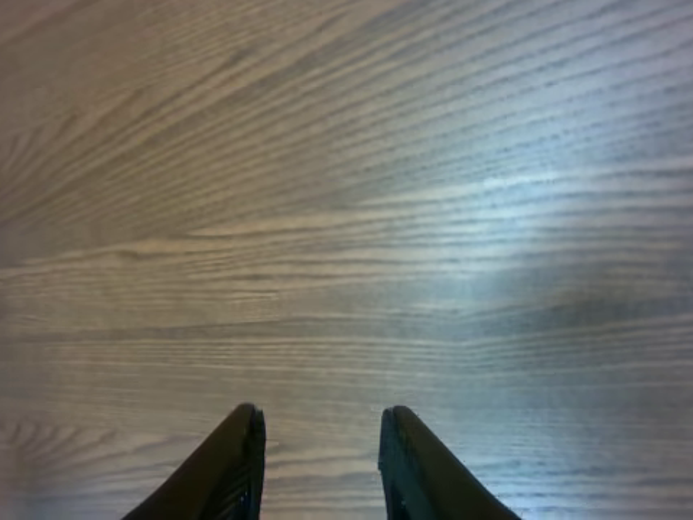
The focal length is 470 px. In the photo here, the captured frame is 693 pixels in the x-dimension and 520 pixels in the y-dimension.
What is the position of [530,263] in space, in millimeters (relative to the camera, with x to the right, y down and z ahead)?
(102, 2, 265)

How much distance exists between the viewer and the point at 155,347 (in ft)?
1.246

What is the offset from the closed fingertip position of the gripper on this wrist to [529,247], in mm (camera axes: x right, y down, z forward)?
(106, -41, 170)

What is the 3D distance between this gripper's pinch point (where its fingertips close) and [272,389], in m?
0.255

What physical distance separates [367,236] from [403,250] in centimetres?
2.5

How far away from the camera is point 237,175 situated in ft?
1.095

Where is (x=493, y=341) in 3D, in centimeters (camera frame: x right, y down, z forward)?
(8.4, 4.7, 27.6)

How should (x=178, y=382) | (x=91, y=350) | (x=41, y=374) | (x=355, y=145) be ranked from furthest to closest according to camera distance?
(x=41, y=374)
(x=91, y=350)
(x=178, y=382)
(x=355, y=145)

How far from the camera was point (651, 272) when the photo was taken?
0.799 feet

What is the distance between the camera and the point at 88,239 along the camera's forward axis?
0.399 m

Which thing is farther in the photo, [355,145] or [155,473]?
[155,473]

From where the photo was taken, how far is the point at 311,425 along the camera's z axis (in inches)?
12.94

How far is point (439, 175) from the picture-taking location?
27.9 cm

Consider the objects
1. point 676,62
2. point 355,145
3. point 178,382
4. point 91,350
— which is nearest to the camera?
point 676,62

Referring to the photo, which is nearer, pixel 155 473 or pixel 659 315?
pixel 659 315

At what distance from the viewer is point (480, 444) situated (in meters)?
0.284

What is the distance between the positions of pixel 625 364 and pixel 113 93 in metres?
0.408

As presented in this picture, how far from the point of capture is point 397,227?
29.2cm

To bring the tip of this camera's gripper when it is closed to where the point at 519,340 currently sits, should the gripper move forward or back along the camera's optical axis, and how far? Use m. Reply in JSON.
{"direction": "forward", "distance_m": 0.176}

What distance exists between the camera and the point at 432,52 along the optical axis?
27.4cm

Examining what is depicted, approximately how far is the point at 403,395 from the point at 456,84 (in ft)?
0.625

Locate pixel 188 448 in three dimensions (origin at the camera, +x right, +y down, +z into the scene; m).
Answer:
(-0.130, 0.154, 0.376)

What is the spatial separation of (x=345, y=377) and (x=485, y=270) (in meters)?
0.116

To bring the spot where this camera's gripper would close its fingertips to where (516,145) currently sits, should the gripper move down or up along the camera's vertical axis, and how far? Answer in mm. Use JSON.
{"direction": "up", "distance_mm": 98}

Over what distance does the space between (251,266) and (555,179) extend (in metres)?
0.202

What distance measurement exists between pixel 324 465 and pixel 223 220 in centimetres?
19.0

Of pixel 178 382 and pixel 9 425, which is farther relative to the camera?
pixel 9 425
